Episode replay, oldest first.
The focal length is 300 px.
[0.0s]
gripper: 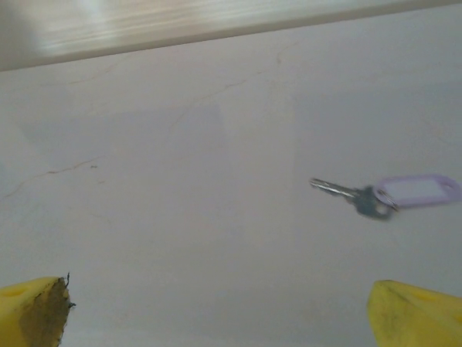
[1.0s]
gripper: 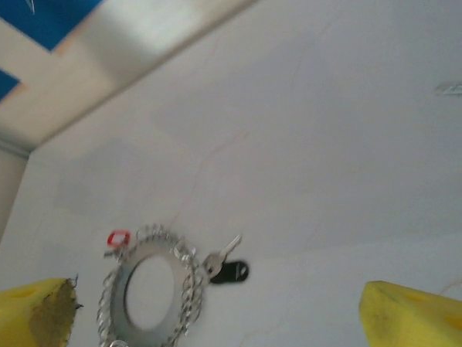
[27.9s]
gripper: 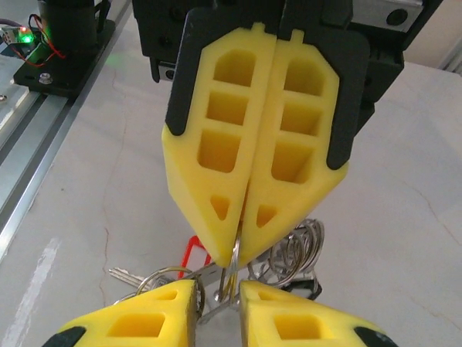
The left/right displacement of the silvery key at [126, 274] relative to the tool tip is 7 cm to the left.
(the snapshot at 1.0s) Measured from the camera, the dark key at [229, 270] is 30 cm away.
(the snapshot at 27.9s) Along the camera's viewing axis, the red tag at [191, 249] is 25 cm out.
